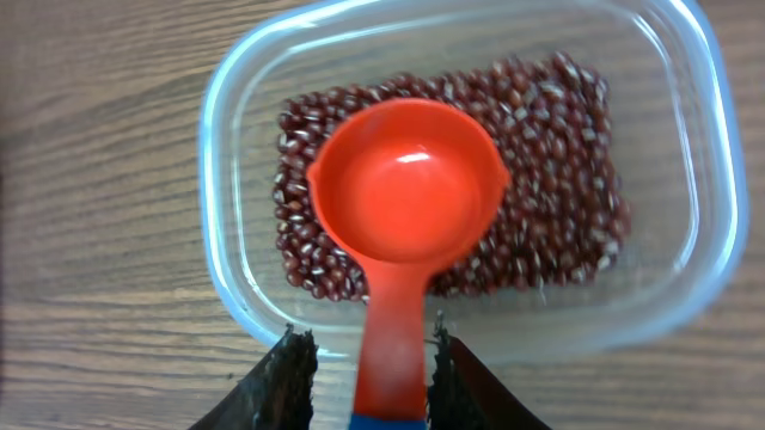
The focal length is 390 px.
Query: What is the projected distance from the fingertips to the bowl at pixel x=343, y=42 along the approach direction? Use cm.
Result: Close to 14.8 centimetres.
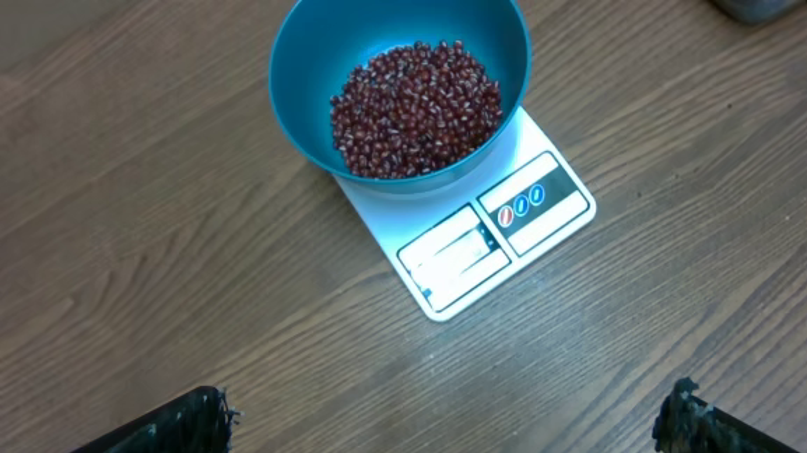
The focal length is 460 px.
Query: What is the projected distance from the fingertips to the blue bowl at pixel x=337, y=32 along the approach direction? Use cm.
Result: Close to 30.1 centimetres.
